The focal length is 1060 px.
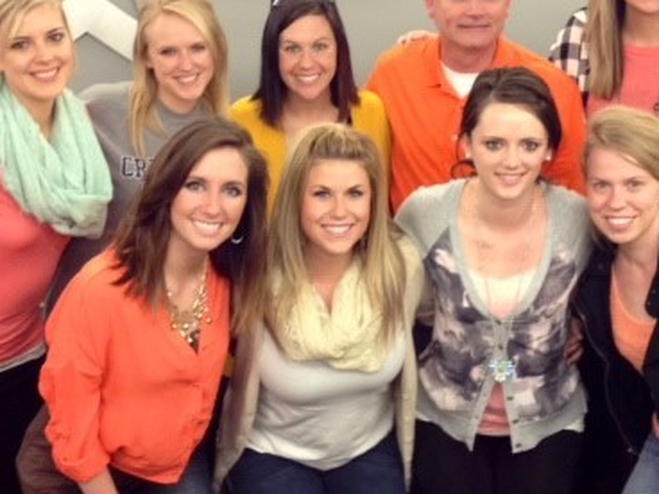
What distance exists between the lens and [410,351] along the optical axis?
7.56 ft

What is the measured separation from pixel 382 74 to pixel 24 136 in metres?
0.96

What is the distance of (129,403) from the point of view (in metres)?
2.10

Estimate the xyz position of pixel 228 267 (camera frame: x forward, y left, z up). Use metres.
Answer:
(2.22, 0.21, -0.04)

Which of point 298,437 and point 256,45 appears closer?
point 298,437

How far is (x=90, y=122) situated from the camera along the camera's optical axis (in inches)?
92.4

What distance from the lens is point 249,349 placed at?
2.24 metres

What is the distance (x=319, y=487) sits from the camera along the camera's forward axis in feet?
7.67

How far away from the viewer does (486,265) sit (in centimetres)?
227

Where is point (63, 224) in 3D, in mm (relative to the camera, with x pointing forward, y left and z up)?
(2228, 551, 48)

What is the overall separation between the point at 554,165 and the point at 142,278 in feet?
3.48

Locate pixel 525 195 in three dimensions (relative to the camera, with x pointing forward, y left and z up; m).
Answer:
(2.24, -0.42, 0.11)

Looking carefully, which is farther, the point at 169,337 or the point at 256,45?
the point at 256,45

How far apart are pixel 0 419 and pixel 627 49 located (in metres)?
1.70

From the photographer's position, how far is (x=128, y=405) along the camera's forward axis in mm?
2098

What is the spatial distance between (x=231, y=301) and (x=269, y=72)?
0.61m

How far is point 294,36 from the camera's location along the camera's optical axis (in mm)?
2452

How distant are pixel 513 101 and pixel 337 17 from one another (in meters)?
0.56

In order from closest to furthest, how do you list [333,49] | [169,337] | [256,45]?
[169,337], [333,49], [256,45]

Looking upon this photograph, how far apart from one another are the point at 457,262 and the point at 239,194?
1.66 ft

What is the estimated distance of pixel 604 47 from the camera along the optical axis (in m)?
2.55

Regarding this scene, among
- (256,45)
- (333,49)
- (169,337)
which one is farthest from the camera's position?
(256,45)

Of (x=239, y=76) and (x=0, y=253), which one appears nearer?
(x=0, y=253)
